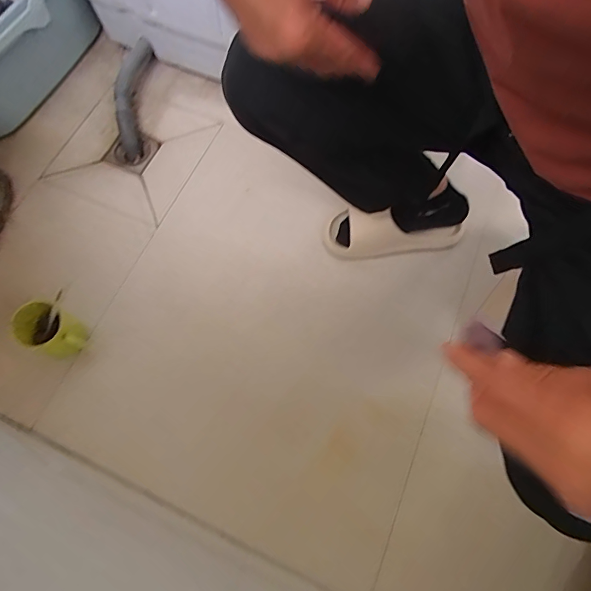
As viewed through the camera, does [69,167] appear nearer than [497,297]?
No

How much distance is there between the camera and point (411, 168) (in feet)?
2.02

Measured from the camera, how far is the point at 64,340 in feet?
2.22

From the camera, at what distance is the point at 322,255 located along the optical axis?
83.3 centimetres

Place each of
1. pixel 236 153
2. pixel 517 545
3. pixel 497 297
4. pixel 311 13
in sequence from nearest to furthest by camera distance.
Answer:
pixel 311 13 < pixel 517 545 < pixel 497 297 < pixel 236 153

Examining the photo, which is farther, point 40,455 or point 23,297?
point 23,297

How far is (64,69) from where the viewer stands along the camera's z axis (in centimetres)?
95.2

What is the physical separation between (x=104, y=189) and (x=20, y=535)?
663mm

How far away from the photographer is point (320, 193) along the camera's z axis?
82.8cm

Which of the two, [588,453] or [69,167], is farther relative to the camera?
[69,167]

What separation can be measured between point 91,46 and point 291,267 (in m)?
0.77

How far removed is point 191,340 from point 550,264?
611 mm

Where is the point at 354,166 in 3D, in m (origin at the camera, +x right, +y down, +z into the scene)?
(0.088, -0.193, 0.598)

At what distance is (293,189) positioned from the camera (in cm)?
84.2

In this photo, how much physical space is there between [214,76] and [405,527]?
3.394 ft

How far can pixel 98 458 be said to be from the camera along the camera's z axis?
73.1 centimetres

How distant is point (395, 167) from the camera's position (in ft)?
2.01

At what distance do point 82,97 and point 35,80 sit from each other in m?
0.09

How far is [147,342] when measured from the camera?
768 millimetres

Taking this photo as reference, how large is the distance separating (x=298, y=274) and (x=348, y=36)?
21.04 inches

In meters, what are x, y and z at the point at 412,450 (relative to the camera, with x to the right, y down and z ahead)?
(0.206, 0.271, 0.702)

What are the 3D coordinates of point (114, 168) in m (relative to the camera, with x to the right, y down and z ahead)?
(-0.407, -0.285, 0.899)

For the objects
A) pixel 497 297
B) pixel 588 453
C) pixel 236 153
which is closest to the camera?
pixel 588 453
